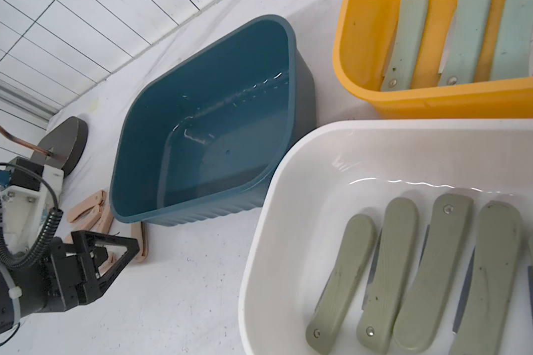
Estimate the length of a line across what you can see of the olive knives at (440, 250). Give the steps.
True size ≈ 9.8 cm
Edge pixels: (408, 350), (459, 195)
Size in the image = √((459 - 408)² + (350 - 195)²) = 163 px
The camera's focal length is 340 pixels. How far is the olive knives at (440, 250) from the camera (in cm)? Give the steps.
Depth = focal length · true size / size in the image = 340 · 9.8 / 163 = 20.4 cm
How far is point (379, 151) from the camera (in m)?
0.230
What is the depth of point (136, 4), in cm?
55.3
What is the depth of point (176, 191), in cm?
41.4
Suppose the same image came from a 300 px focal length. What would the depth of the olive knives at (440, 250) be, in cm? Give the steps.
Depth = focal length · true size / size in the image = 300 · 9.8 / 163 = 18.0 cm
